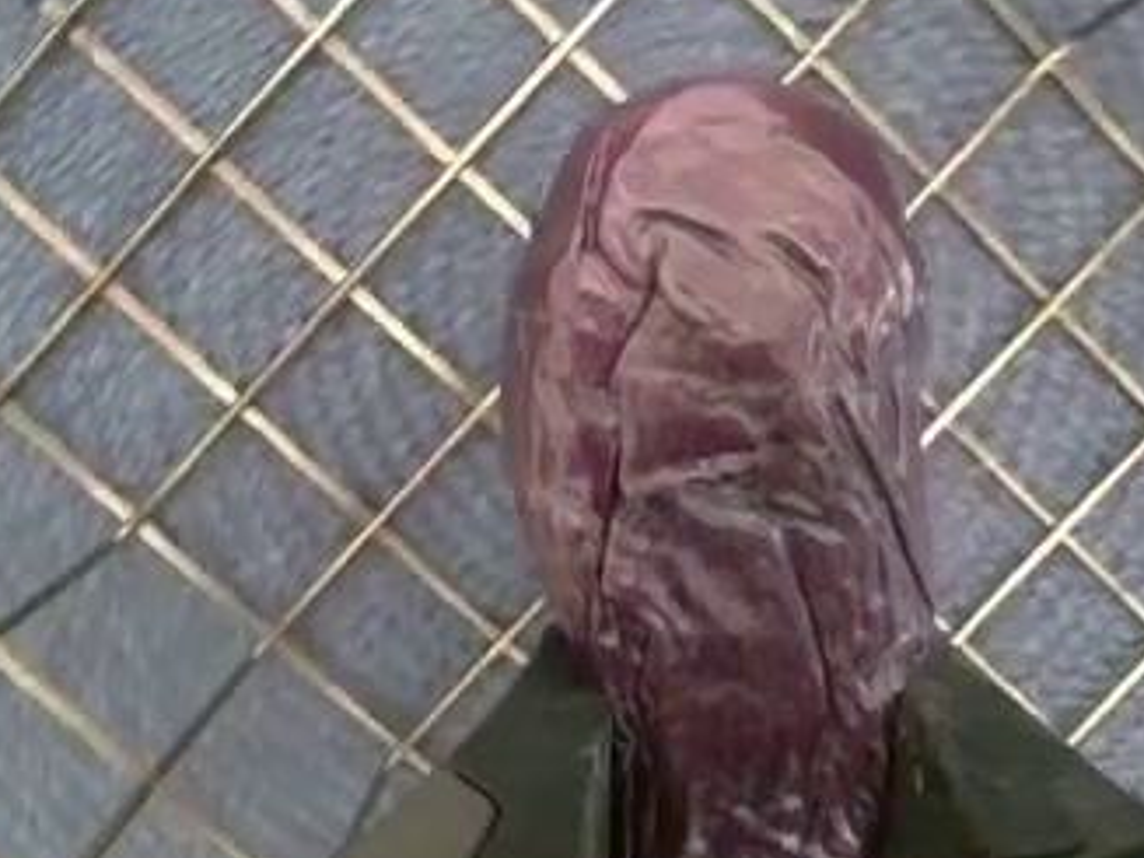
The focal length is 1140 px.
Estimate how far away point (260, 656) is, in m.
0.19
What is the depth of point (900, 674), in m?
0.09
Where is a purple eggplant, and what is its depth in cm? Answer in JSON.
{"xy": [729, 443], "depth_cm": 8.5}
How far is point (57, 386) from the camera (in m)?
0.18
